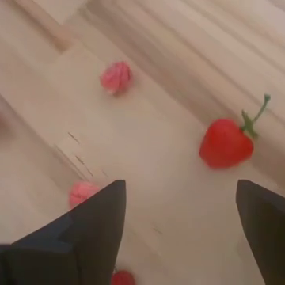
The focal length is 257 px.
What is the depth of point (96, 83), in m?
0.248
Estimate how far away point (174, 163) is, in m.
0.229
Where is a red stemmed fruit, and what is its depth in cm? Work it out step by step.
Location: (227, 142)
Edges: (231, 119), (250, 155)
Span in pixels = √((250 − 231)² + (155 − 119)²) = 41 px
True span ≈ 3.2 cm
Distance = focal length × true span / span in pixels = 257 × 3.2 / 41 = 20.1 cm
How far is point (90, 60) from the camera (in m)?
0.253
